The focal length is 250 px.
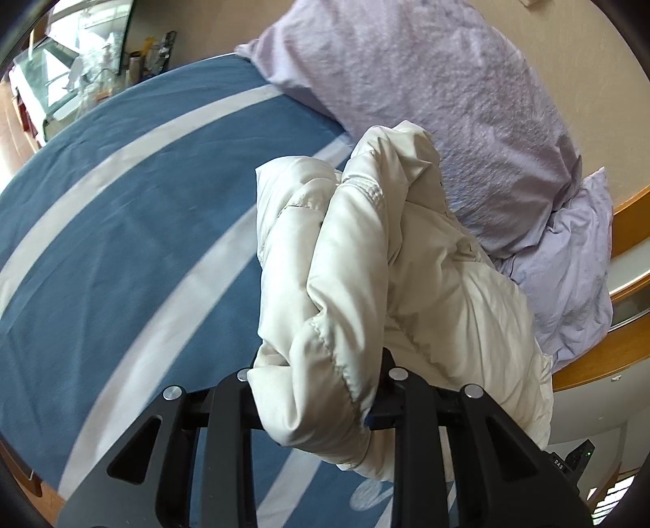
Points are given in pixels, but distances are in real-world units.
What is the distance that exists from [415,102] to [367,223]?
28.6 cm

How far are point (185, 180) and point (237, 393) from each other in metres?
0.170

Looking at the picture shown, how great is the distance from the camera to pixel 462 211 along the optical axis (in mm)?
357

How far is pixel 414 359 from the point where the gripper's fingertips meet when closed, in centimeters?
6.2

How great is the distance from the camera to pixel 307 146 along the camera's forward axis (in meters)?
0.264

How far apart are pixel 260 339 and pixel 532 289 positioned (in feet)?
1.777

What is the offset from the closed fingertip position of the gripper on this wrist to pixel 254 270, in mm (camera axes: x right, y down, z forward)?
(-51, -32, 47)

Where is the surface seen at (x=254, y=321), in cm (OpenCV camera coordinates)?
(-4.7, 3.8, 16.4)

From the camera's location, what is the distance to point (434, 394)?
0.072 meters

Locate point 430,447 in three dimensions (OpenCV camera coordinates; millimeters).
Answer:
(27, 46, 47)

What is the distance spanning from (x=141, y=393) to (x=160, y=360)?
26 mm

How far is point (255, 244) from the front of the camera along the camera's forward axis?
186mm

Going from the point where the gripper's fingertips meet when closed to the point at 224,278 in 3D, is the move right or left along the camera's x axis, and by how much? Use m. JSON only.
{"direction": "left", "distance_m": 0.068}

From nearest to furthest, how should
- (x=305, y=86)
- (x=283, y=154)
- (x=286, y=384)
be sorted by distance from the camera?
(x=286, y=384)
(x=283, y=154)
(x=305, y=86)

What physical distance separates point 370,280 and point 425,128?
304mm

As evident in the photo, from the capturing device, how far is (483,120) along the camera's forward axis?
25.4cm

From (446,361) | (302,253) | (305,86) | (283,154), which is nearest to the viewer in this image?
(302,253)

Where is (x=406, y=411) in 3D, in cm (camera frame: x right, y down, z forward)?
(2.4, 4.3, 6.2)

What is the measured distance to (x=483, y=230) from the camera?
14.63 inches

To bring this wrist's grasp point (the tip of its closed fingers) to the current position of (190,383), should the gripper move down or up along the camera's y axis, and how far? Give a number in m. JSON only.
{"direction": "down", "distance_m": 0.036}

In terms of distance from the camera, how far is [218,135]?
20.2 cm

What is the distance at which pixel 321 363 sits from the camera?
0.232 feet

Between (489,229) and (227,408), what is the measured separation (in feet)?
1.482

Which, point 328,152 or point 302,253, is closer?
point 302,253

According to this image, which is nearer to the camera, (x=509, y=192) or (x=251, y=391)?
(x=251, y=391)

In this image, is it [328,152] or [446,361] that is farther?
[328,152]

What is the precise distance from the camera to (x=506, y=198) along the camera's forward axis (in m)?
0.313
